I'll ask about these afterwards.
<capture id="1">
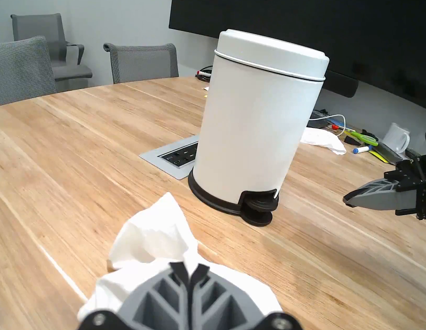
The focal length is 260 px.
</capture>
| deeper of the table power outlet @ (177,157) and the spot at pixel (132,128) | The spot at pixel (132,128). |
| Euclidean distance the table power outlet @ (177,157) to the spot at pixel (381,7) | 96 centimeters. |
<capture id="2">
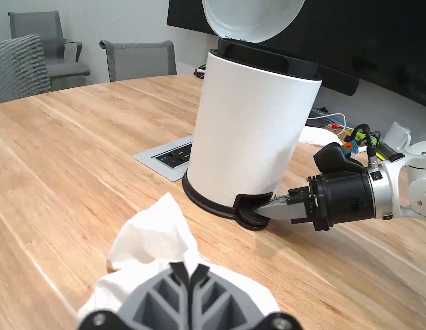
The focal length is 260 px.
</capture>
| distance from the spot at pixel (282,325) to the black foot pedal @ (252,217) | 34 centimeters. |
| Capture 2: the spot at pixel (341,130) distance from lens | 100 centimeters. |
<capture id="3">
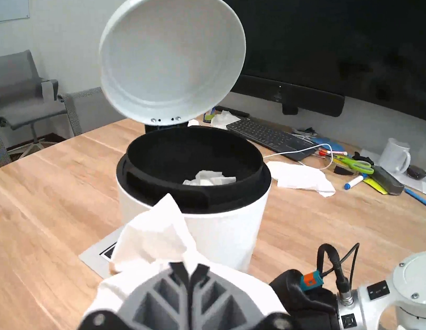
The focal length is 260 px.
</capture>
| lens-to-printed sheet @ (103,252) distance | 44 centimeters. |
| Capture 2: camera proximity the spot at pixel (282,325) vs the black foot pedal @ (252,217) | The spot at pixel (282,325). |
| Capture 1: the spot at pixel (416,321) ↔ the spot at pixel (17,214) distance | 61 centimeters. |
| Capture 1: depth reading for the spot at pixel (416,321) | 31 centimeters. |
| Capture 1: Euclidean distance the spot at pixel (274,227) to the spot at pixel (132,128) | 44 centimeters. |
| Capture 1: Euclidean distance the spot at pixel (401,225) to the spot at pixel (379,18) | 79 centimeters. |
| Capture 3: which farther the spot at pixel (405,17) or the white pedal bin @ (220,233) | The spot at pixel (405,17). |
